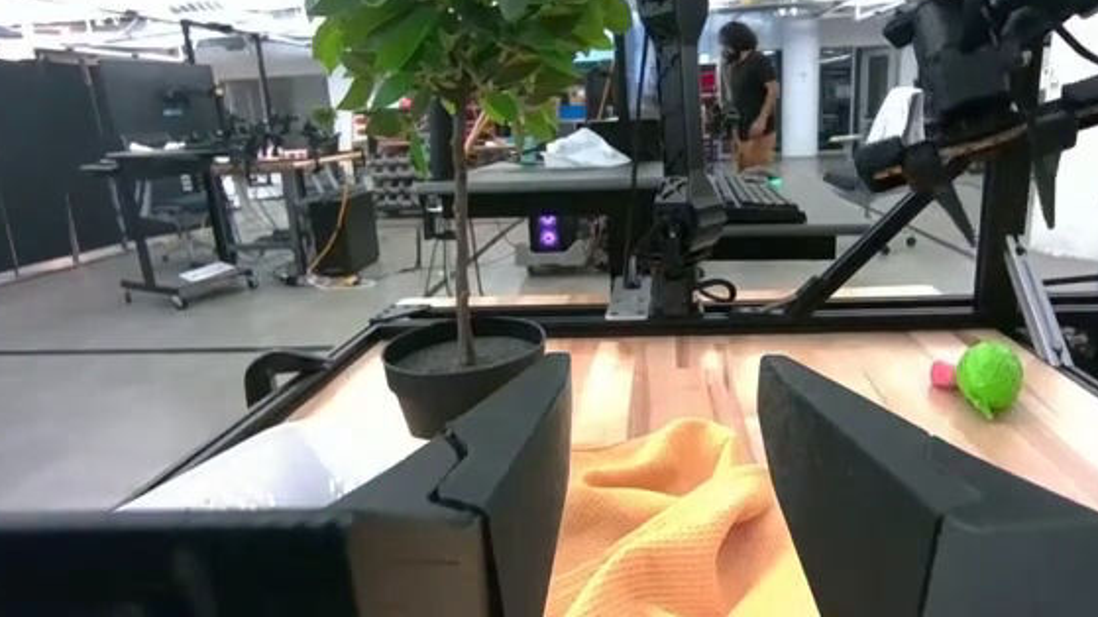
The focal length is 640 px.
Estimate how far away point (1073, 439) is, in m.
0.51
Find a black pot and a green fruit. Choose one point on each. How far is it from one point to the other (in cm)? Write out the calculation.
Black pot: pixel (439, 393), depth ≈ 45.9 cm
Green fruit: pixel (988, 368), depth ≈ 55.4 cm
Difference across the image ≈ 45.7 cm
Depth difference = 55.4 − 45.9 = 9.5 cm
Total distance = √(difference across the image² + depth difference²) = √(45.7² + 9.5²) = 46.7 cm
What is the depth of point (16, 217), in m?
3.78
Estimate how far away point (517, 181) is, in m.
1.22
